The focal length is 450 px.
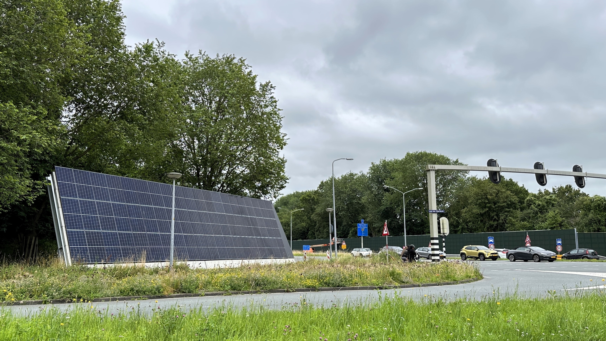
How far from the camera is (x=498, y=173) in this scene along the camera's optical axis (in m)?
24.6

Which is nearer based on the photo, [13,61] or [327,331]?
[327,331]

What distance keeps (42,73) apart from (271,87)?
73.5 feet

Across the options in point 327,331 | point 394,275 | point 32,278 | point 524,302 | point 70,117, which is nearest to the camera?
point 327,331

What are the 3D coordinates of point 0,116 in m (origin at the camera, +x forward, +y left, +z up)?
(17.64, 11.77, 2.09)

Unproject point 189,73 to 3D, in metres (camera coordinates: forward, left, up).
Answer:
(39.66, 9.94, 8.47)

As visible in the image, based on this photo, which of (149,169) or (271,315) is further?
(149,169)

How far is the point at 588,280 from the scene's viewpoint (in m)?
18.0

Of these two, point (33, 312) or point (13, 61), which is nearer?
point (33, 312)

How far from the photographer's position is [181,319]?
6.41 m

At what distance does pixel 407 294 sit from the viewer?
12234 millimetres

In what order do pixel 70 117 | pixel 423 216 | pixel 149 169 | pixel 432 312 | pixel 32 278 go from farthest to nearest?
1. pixel 423 216
2. pixel 149 169
3. pixel 70 117
4. pixel 32 278
5. pixel 432 312

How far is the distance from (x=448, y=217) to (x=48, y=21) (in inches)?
2705

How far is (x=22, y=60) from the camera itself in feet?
67.2

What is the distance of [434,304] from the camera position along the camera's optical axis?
8.45m

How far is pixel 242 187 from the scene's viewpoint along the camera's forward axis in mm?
40312

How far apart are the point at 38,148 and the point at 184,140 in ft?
61.0

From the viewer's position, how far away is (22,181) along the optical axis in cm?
1917

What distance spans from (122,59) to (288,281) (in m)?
19.2

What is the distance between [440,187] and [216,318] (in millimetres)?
74310

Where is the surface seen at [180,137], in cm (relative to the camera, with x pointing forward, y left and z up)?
(3762, 1020, 274)

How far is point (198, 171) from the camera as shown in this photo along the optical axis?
39.3 m

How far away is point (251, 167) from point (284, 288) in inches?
989
